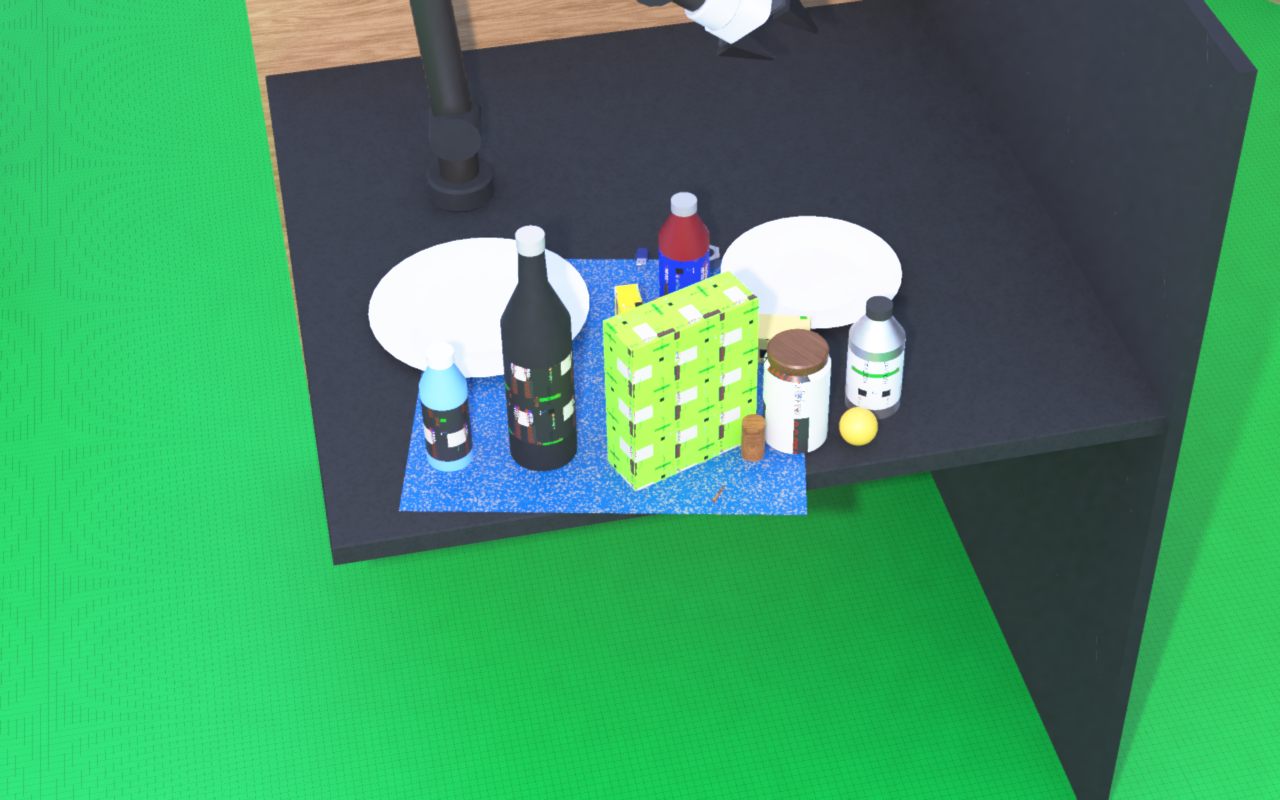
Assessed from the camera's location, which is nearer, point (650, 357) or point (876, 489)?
point (650, 357)

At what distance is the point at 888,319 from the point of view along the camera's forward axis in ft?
7.76

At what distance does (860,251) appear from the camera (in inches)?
104.48

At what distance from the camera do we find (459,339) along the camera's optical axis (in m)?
2.55

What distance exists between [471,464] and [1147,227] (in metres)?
0.80

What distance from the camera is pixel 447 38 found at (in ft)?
8.52

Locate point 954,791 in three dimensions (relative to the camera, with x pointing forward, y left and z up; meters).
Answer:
(2.972, -0.436, -0.542)

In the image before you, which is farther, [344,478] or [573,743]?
[573,743]

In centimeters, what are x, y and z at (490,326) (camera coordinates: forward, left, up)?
(256.7, 17.9, 8.8)

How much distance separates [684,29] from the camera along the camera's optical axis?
3.06 meters

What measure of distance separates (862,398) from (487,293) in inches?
19.44

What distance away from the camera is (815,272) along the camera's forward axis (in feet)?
8.64

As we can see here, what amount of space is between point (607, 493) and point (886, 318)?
0.36 m

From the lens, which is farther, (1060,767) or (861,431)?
(1060,767)

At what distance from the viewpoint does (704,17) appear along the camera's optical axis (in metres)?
2.57

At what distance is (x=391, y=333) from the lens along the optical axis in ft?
8.36

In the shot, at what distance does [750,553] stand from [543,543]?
0.32 m
